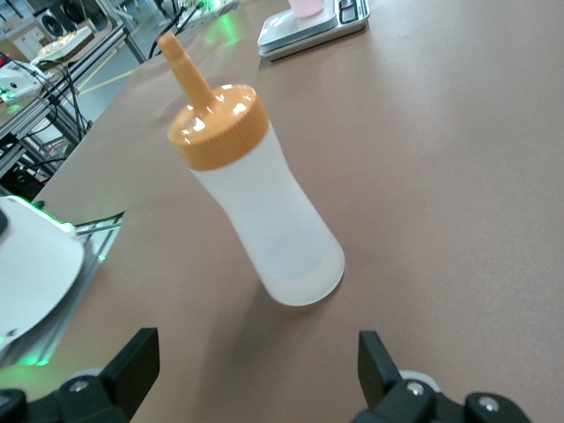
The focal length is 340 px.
Prompt: Give the along-axis distance from the fingertip plane to the squeeze bottle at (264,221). Reply in plain English.
Response: The squeeze bottle is 1.9 inches ahead.

Prompt: Check whether the end effector's approach axis comes within 0.98 inches of the squeeze bottle. Return a boolean.
Response: False

